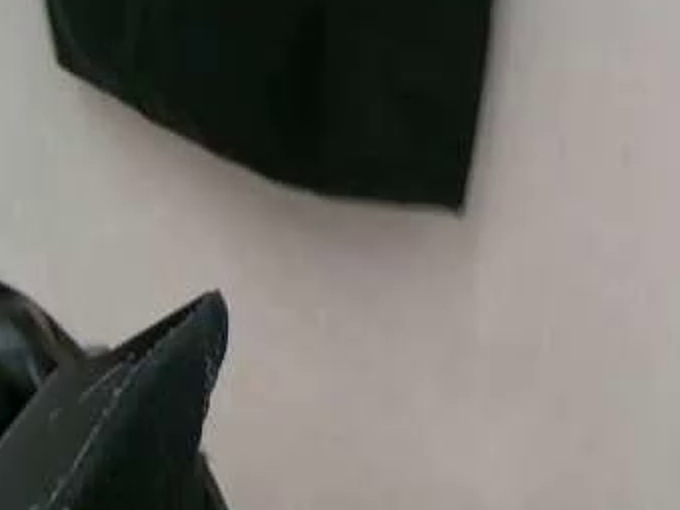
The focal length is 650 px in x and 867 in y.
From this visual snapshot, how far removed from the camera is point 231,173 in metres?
0.49

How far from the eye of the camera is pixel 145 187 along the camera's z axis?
52.6 centimetres

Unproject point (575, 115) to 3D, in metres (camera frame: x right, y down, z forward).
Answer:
(0.137, -0.062, 0.368)

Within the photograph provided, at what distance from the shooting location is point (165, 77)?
428mm

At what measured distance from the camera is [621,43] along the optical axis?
0.34m

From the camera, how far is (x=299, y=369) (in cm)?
54.7

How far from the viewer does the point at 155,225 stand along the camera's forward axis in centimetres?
53.9

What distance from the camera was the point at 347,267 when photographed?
0.48 metres

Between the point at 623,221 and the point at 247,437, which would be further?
the point at 247,437

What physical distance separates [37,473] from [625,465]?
0.46m

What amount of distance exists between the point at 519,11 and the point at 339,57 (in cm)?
10.2

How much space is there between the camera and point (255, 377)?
22.47 inches

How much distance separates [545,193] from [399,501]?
271 millimetres

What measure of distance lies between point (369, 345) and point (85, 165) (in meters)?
0.24

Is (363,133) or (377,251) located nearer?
(363,133)

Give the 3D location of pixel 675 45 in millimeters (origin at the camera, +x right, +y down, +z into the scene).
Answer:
(179, -85, 331)

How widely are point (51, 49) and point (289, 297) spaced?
213mm

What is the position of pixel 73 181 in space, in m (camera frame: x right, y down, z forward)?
(-0.207, -0.043, 0.550)

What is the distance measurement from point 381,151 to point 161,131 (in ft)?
0.63

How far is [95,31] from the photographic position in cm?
45.0

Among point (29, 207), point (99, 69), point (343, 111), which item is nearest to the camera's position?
point (343, 111)

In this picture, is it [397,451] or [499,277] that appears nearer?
[499,277]

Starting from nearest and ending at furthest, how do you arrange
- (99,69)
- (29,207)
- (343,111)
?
(343,111)
(99,69)
(29,207)
